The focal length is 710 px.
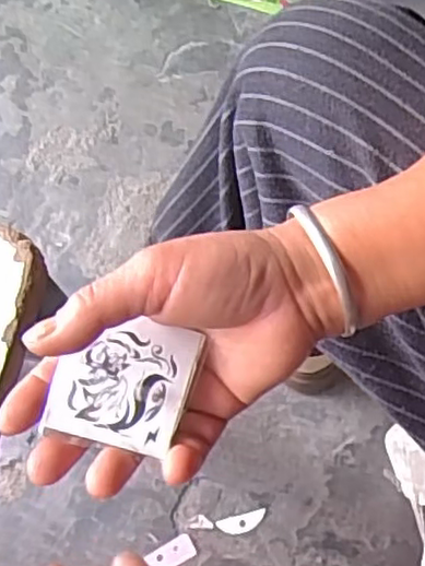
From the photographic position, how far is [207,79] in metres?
0.915

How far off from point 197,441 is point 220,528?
18.37 inches

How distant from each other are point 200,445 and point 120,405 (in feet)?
0.128

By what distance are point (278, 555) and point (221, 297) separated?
1.730 feet

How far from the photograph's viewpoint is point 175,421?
315mm

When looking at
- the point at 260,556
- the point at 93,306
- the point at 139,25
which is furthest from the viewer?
the point at 139,25

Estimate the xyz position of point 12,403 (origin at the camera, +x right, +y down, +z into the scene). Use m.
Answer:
(-0.084, 0.051, 0.310)

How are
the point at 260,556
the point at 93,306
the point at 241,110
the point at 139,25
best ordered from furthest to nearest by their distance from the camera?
the point at 139,25 > the point at 260,556 > the point at 241,110 > the point at 93,306

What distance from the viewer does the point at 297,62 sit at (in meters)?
0.362

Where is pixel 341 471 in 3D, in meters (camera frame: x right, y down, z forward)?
(0.138, 0.200, 0.759)

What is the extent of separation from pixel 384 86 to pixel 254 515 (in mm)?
528

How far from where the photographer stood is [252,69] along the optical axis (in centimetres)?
38.4

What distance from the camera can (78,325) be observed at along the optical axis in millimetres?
286

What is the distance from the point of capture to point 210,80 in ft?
3.001

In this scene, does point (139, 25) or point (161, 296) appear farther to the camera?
point (139, 25)

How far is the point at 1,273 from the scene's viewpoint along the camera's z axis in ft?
1.266

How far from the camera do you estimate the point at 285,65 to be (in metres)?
0.366

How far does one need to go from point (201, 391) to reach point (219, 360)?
17mm

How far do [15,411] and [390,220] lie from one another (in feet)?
0.584

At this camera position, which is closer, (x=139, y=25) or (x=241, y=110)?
(x=241, y=110)

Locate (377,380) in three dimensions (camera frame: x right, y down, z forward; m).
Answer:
(0.100, 0.059, 0.427)

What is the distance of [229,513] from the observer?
2.466ft

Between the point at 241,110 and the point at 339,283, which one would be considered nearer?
the point at 339,283
